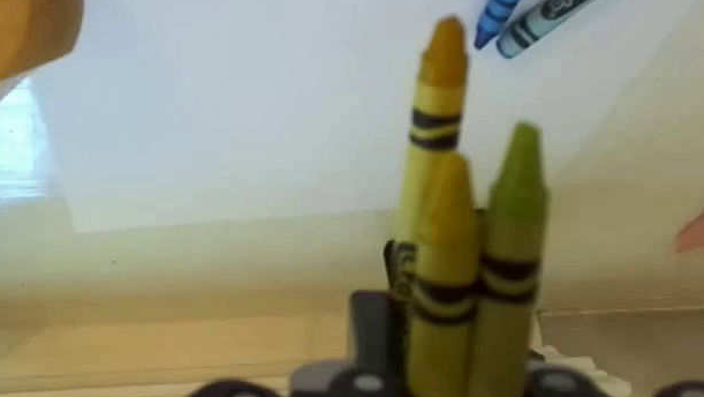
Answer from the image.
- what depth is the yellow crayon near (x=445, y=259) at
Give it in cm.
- Maybe 11.3 cm.
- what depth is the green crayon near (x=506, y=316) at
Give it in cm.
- Maybe 11.5 cm.
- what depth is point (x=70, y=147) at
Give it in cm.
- Maybe 30.9 cm.
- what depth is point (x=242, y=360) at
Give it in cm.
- Maybe 48.7 cm.
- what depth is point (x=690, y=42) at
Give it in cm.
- Maybe 31.9 cm.
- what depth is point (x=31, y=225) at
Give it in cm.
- Maybe 36.0 cm.
